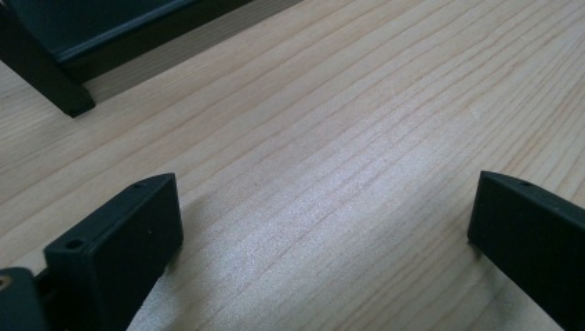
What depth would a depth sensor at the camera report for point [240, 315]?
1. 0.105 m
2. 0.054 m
1.
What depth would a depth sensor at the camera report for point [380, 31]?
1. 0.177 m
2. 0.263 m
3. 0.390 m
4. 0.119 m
1.
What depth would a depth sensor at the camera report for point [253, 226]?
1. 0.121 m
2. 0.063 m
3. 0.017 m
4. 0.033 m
1.
